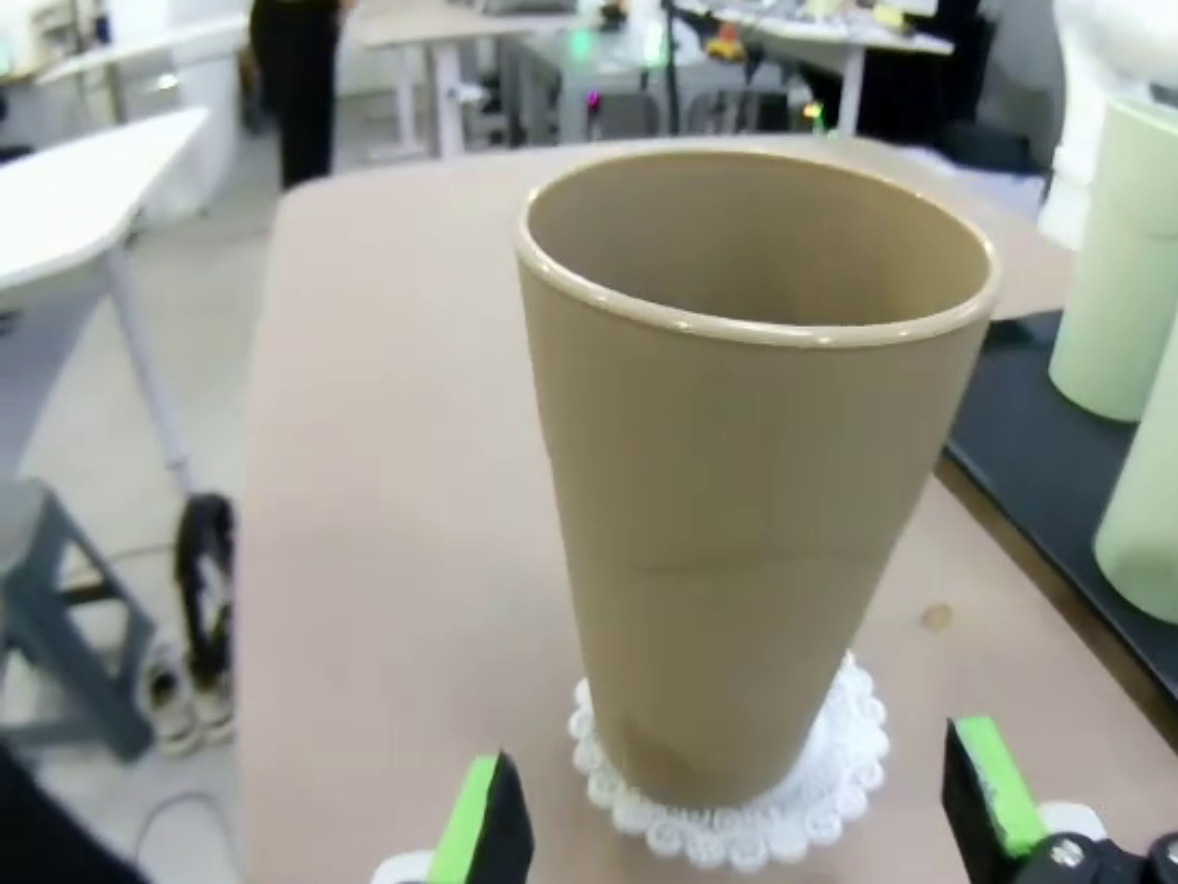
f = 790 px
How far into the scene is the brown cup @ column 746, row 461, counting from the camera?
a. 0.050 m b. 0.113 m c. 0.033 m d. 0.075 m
b.
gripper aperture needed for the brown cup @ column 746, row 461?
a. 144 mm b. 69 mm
b.
